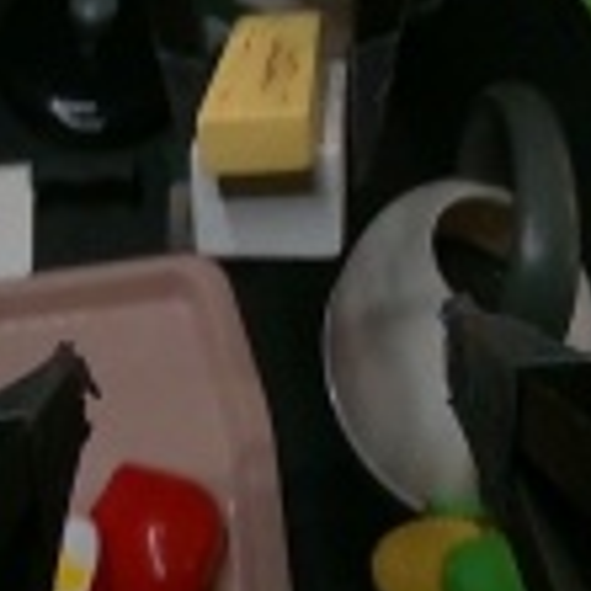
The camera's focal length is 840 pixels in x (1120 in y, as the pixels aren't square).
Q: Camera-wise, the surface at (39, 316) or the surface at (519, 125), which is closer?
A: surface at (519, 125)
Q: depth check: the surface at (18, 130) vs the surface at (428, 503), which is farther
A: surface at (18, 130)
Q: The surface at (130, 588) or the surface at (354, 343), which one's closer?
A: surface at (130, 588)
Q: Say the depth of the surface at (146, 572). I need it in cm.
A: 30.5
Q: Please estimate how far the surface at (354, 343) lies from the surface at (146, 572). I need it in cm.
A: 11.2
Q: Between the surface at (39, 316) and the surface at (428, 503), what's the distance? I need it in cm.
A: 18.0
